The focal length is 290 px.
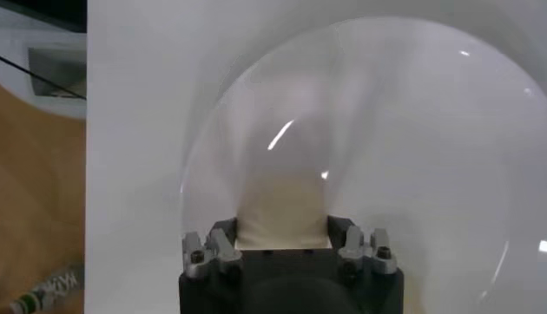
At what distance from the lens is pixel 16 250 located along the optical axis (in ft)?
3.41

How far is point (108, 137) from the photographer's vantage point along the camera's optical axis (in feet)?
0.82

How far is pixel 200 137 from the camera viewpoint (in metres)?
0.22

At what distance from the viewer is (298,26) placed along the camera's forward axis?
244 millimetres

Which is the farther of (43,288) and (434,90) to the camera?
(43,288)

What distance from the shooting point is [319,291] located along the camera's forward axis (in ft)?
0.42

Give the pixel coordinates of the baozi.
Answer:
(282, 202)

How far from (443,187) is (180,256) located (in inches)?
9.45

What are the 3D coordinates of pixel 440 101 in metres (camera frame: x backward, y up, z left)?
(-0.237, 0.046, -0.139)

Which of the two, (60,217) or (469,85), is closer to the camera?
(469,85)

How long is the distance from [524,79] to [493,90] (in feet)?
0.07

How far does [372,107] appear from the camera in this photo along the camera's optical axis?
24.0 centimetres

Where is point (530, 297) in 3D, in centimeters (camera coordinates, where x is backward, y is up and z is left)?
(-24.3, -12.2, -22.4)

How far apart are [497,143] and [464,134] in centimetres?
2.7

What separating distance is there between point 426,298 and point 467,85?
189mm

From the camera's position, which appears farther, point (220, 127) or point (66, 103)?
point (66, 103)

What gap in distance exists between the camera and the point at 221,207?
0.24m

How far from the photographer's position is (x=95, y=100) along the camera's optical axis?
24.8 cm
